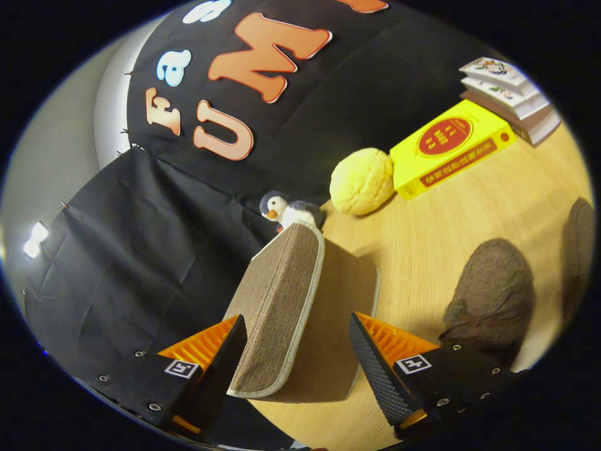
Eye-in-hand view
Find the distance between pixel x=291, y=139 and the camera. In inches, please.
26.4 inches
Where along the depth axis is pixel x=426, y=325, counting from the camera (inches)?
7.1 inches
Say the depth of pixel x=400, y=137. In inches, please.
20.2 inches
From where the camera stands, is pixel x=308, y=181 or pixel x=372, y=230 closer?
Pixel x=372, y=230
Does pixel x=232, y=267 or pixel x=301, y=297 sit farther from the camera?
Pixel x=232, y=267
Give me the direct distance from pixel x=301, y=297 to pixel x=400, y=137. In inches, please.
22.9 inches
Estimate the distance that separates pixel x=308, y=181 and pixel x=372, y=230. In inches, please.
19.2 inches
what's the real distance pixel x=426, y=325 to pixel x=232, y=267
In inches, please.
37.7 inches
